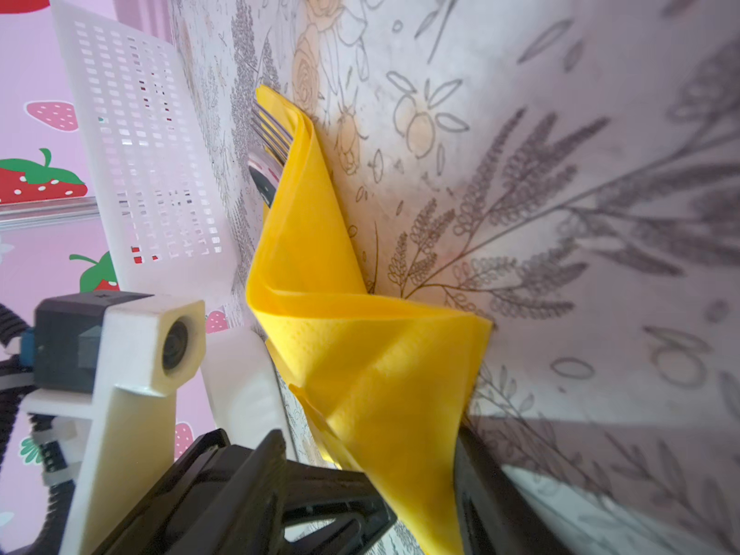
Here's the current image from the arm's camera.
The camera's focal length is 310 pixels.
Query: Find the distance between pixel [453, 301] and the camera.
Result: 8.6 cm.
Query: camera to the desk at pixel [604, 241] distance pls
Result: 5.2 cm.
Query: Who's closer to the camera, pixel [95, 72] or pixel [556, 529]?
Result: Pixel [556, 529].
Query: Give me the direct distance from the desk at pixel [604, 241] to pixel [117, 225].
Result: 34.3 cm.
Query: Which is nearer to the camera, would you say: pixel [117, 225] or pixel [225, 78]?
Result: Pixel [225, 78].
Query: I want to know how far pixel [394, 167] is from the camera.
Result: 9.3 cm.
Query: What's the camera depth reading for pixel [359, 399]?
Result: 9.4 cm.
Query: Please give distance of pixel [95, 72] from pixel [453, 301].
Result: 41.4 cm.
